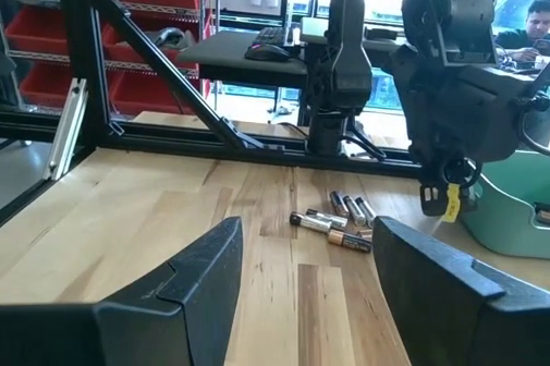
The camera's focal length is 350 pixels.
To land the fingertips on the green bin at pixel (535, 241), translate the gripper 10.6in right, 6.0in down and 9.3in forward.
